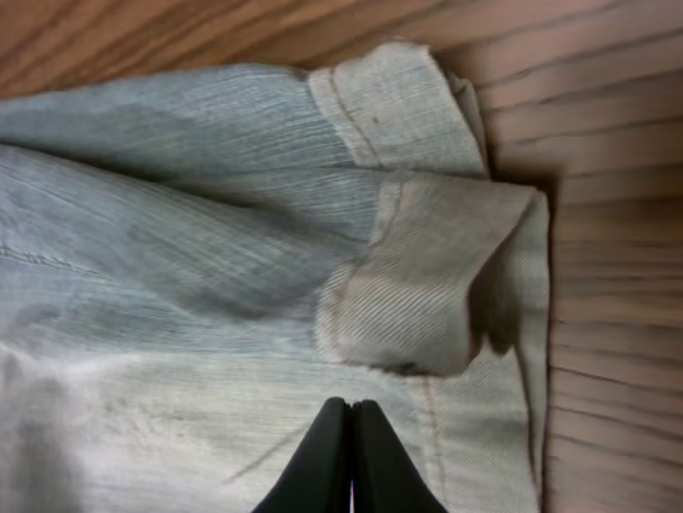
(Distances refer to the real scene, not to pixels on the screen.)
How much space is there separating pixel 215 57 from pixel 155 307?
0.100 m

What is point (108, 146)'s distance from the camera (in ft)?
0.615

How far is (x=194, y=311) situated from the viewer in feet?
0.589

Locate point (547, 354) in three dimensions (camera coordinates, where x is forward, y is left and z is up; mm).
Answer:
(130, -59, -28)

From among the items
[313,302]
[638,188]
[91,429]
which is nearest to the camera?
[638,188]

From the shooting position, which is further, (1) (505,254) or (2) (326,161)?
(2) (326,161)

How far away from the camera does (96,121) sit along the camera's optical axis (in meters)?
0.188

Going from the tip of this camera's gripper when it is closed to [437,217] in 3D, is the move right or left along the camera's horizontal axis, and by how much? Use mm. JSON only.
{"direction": "right", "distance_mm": 25}

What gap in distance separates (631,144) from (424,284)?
59mm

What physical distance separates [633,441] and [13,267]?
0.907ft

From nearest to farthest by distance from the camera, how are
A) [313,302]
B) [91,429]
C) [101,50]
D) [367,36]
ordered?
[367,36] < [313,302] < [101,50] < [91,429]

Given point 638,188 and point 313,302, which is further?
point 313,302

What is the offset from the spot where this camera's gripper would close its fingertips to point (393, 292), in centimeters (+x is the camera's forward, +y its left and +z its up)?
(3.1, -1.3, 2.5)

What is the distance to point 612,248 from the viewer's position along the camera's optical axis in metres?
0.114

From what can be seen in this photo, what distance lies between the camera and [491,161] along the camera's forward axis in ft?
0.401

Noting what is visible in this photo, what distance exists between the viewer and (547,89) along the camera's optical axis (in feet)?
0.363

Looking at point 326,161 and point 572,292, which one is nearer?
point 572,292

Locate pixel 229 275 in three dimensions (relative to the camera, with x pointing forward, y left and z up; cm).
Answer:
(16.6, 4.0, -0.7)

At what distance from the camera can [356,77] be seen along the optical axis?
12.8 centimetres

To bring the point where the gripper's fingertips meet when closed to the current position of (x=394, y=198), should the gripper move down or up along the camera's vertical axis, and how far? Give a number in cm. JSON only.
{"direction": "up", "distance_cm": 5.1}

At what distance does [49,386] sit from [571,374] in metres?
0.251

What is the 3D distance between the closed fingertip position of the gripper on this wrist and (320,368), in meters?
0.067

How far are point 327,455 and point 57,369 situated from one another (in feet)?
0.724

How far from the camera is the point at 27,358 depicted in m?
0.244

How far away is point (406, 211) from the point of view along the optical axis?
0.131 metres

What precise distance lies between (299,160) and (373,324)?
0.058 m

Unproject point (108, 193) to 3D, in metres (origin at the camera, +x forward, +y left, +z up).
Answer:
(0.183, 0.092, 0.025)
